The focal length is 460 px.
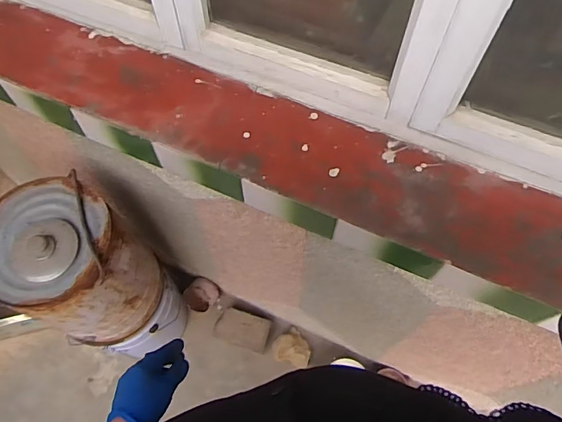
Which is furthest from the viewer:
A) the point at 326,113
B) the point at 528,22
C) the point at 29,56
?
the point at 528,22

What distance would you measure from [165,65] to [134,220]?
80.8 centimetres

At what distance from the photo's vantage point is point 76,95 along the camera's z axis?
766mm

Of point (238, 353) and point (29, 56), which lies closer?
point (29, 56)

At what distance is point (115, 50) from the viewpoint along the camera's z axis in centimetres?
80.6

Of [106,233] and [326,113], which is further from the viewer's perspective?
[106,233]

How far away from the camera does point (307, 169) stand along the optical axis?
687 millimetres

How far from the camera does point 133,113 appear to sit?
2.476 ft

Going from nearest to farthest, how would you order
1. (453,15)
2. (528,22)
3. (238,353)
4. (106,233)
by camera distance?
(453,15), (106,233), (528,22), (238,353)

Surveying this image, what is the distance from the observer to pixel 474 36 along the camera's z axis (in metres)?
0.513

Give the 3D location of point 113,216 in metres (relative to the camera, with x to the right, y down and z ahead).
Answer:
(-0.354, 0.011, 0.964)

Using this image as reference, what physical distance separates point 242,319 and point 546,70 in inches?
47.06

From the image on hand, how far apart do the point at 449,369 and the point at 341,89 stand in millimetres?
835

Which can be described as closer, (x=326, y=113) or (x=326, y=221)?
(x=326, y=221)

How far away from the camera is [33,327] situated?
5.345ft

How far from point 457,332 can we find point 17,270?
917 mm

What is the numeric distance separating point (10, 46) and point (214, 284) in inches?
40.24

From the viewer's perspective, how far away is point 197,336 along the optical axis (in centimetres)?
167.1

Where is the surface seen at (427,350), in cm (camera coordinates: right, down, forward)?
(37.5, 35.7, 116.3)

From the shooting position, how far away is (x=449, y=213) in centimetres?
64.7

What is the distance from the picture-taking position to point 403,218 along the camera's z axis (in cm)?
64.3

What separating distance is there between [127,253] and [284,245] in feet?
1.180

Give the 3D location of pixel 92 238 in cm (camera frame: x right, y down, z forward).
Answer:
(-38.7, 5.7, 93.5)
